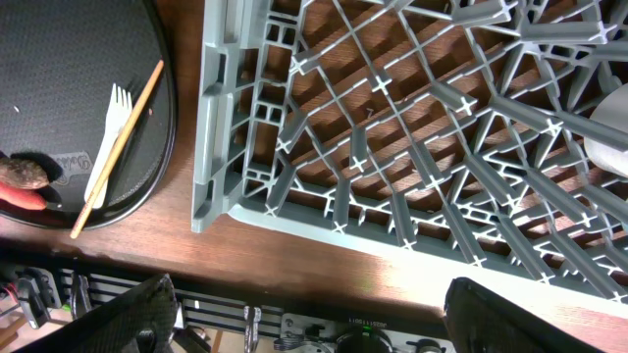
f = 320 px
Operator: Does dragging the shallow black tray located at (79,44) rightward take it away from the middle of the image?
Robot: no
Operator: From the camera's spot, on which side of the carrot located at (23,197) should I tell someone to look for the wooden stick located at (138,108), right or left?
Robot: right
Operator: A horizontal line sweeps down the photo from the top edge. Which of the carrot located at (23,197) or the wooden stick located at (138,108) does it touch first?
Robot: the wooden stick
Operator: Does the carrot located at (23,197) fall inside the left half of the frame?
Robot: yes
Operator: If the gripper moved left, as seen from its wrist camera, would that carry it toward the wooden stick located at (138,108)?
Robot: yes
